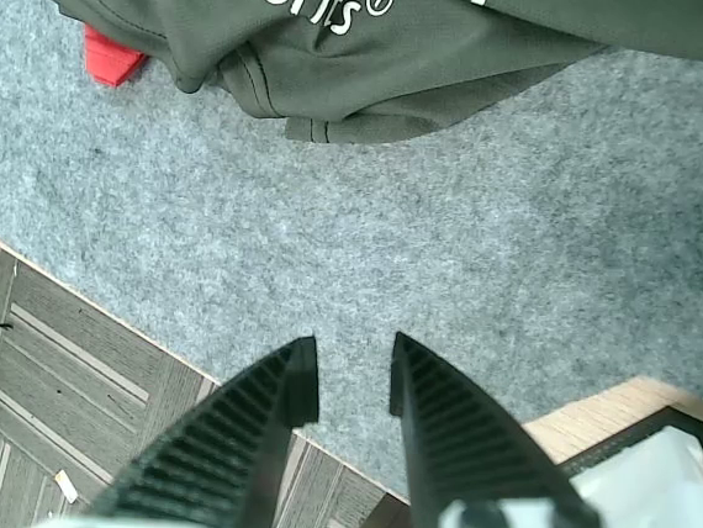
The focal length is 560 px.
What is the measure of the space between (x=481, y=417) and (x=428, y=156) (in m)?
0.137

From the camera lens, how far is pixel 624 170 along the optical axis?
0.190 metres

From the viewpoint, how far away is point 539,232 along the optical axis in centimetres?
20.2

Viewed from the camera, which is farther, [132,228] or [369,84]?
[132,228]

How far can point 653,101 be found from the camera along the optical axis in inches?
7.30

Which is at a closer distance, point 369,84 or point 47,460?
point 369,84

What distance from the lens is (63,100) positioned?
291 millimetres

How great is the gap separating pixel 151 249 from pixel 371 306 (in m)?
0.119

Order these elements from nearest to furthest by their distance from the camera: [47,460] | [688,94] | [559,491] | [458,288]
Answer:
[559,491], [688,94], [458,288], [47,460]

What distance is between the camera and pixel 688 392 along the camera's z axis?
186mm

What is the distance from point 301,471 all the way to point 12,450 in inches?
30.10

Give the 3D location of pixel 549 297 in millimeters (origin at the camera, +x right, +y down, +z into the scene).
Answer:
(72, 12, 202)

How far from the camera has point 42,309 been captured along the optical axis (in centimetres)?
119.0

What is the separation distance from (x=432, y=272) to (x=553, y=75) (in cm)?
8.3

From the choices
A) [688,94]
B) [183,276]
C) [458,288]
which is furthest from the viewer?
[183,276]

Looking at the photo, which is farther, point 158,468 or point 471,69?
point 471,69

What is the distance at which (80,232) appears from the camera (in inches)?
11.53

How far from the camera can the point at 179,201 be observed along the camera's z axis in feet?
0.873

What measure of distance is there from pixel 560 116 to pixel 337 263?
0.337ft

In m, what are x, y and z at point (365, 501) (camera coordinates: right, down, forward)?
(0.023, 0.388, 0.916)

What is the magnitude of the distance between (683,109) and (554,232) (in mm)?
56

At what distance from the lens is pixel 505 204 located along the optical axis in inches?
8.13

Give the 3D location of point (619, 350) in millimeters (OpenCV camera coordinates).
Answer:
(93, 30, 194)
